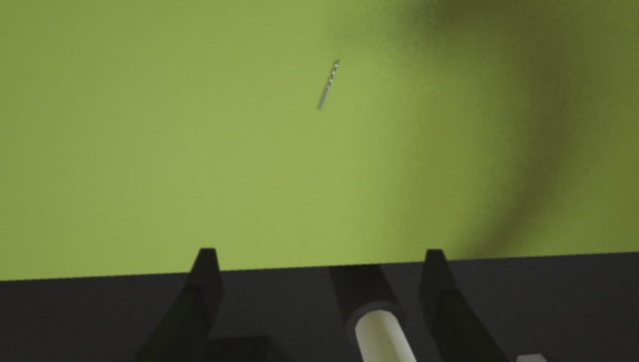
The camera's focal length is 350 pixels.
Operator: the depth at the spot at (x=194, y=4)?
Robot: 34.8 centimeters
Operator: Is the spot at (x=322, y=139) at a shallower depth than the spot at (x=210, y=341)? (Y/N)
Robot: Y
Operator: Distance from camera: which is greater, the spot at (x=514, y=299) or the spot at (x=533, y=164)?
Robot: the spot at (x=514, y=299)
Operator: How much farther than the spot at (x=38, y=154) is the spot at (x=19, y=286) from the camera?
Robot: 91.0 centimeters
